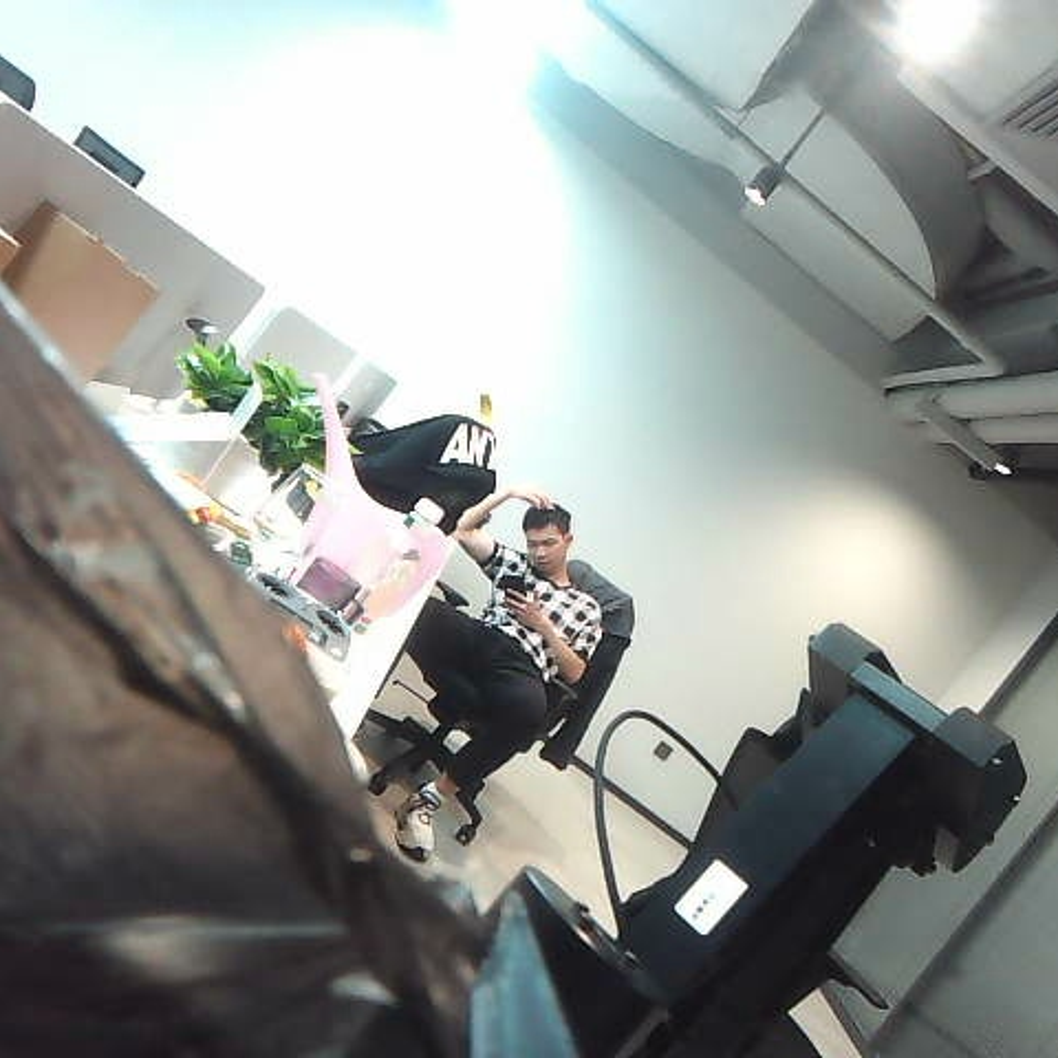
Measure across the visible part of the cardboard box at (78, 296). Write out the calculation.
Physical span ≈ 17.5 cm
Opposite edges: (19, 245), (124, 336)
Span in the image = √((124 − 19)² + (336 − 245)²) = 139 px
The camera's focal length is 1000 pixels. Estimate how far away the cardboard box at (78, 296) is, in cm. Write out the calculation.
Depth = focal length × physical span ÷ span in the image = 1000 × 17.5 ÷ 139 = 125.9 cm
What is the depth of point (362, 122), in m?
4.787
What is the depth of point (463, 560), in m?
4.054
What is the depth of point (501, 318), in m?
4.988
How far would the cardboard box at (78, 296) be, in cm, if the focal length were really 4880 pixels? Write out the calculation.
Depth = focal length × physical span ÷ span in the image = 4880 × 17.5 ÷ 139 = 614.4 cm
